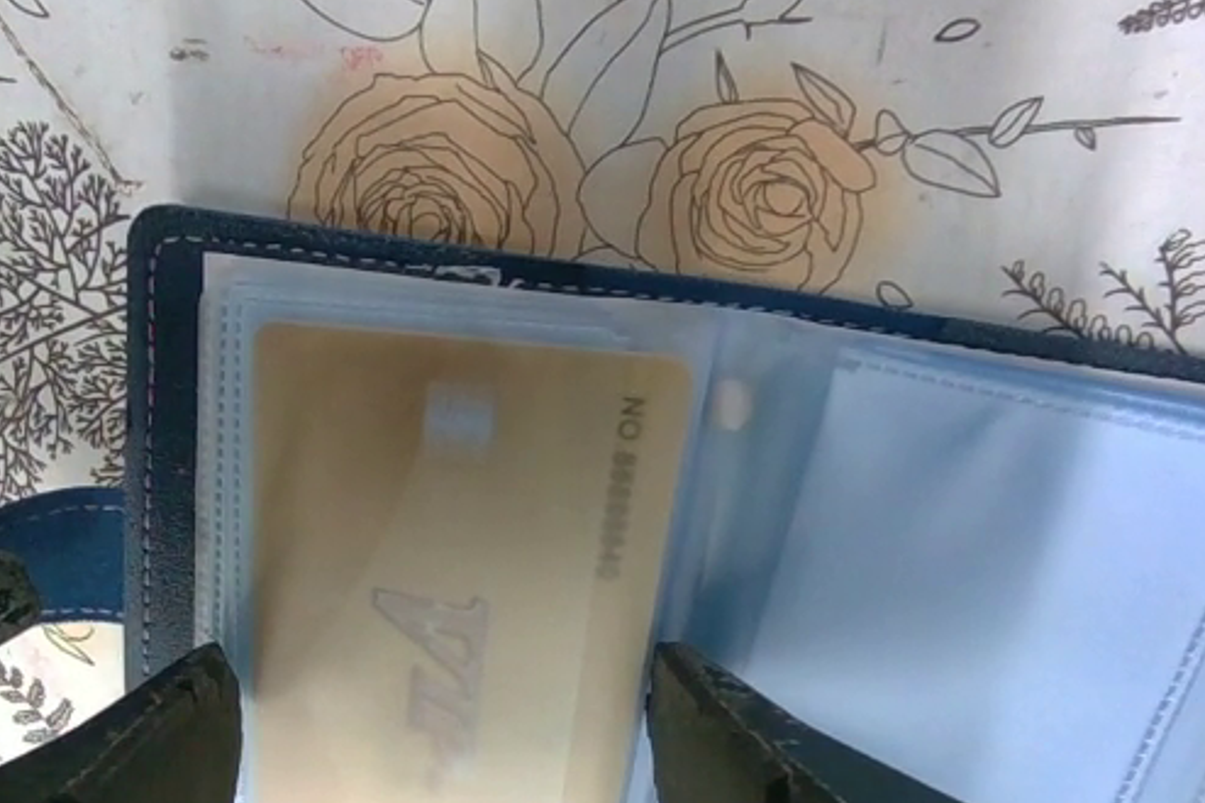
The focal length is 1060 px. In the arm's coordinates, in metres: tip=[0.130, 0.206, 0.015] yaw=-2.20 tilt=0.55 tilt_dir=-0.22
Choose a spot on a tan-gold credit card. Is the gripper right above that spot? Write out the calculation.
Tan-gold credit card: pixel (464, 460)
Going straight down, the gripper lands at: (443, 669)
Offset right in the image ≈ 0.004 m
Offset up in the image ≈ 0.032 m
Image right, in the arm's axes = (cos(yaw), sin(yaw)) = (cos(-2.20), sin(-2.20)) = (-0.589, -0.808)
Image up, in the arm's axes = (-sin(yaw), cos(yaw)) = (0.808, -0.589)
Move = offset right × image right + offset up × image up = 0.004 × (-0.589, -0.808) + 0.032 × (0.808, -0.589) = (0.024, -0.022) m
New position = tip + move = (0.130, 0.206) + (0.024, -0.022) = (0.154, 0.184) m
Distance to move = √(0.024² + (-0.022)²) = 0.033 m
Lined up (within 0.02 m)? 0.033 ≥ 0.02, so no
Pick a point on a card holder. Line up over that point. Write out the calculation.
Card holder: pixel (1018, 540)
Going straight down, the gripper lands at: (443, 669)
Offset right in the image ≈ 0.072 m
Offset up in the image ≈ 0.024 m
Image right, in the arm's axes = (cos(yaw), sin(yaw)) = (cos(-2.20), sin(-2.20)) = (-0.589, -0.808)
Image up, in the arm's axes = (-sin(yaw), cos(yaw)) = (0.808, -0.589)
Move = offset right × image right + offset up × image up = 0.072 × (-0.589, -0.808) + 0.024 × (0.808, -0.589) = (-0.023, -0.072) m
New position = tip + move = (0.130, 0.206) + (-0.023, -0.072) = (0.107, 0.134) m
Distance to move = √((-0.023)² + (-0.072)²) = 0.076 m
Lined up to begin with (within 0.02 m)? 0.076 ≥ 0.02, so no
